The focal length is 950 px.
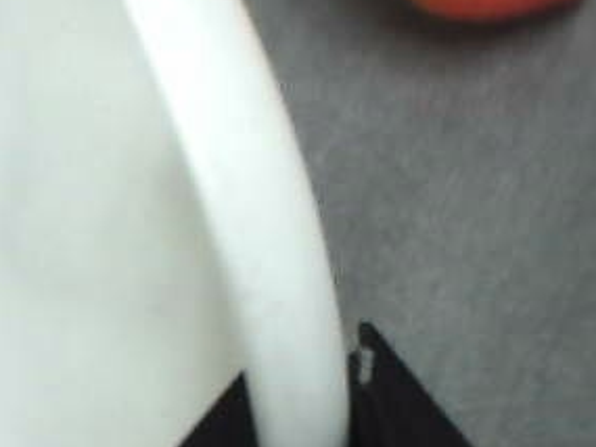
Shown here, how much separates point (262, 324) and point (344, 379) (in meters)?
0.014

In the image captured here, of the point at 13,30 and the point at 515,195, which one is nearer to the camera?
the point at 13,30

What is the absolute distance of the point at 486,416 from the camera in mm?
246

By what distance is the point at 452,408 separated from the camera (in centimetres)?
24.9

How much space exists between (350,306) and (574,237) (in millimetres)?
63

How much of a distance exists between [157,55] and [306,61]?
21.0cm

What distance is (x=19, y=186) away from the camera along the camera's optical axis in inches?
7.55

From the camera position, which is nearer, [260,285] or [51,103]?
[260,285]

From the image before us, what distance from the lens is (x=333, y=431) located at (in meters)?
0.093

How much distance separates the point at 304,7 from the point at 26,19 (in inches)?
5.34

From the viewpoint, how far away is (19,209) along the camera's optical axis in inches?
7.66

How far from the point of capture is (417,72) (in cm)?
27.5

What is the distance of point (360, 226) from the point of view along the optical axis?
268 millimetres

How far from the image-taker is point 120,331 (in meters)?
0.179

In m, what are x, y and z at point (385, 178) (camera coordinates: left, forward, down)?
(-0.025, 0.269, -0.013)

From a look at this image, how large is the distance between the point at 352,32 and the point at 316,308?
0.206 meters

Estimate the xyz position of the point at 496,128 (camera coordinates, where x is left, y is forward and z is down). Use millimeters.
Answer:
(-56, 264, -27)

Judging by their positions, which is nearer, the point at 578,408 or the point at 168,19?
the point at 168,19

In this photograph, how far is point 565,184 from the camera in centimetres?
25.5

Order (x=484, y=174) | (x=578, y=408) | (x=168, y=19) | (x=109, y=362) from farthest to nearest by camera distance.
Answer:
(x=484, y=174) > (x=578, y=408) > (x=109, y=362) > (x=168, y=19)

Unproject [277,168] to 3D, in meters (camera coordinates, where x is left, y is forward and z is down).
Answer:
(0.002, 0.087, -0.005)

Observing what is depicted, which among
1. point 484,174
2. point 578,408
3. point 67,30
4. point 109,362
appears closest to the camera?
point 67,30

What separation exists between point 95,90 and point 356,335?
124 mm
